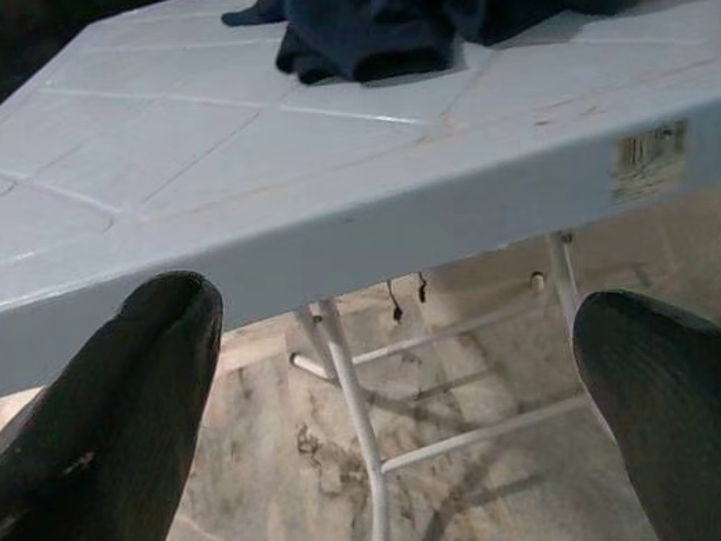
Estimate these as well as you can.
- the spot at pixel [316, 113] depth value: 288 mm
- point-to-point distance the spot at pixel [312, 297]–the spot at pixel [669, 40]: 213 mm
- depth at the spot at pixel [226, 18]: 536 mm
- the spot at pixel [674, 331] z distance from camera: 77 mm
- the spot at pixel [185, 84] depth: 396 mm
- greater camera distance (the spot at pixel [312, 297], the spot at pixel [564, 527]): the spot at pixel [564, 527]
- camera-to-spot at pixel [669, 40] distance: 270 mm
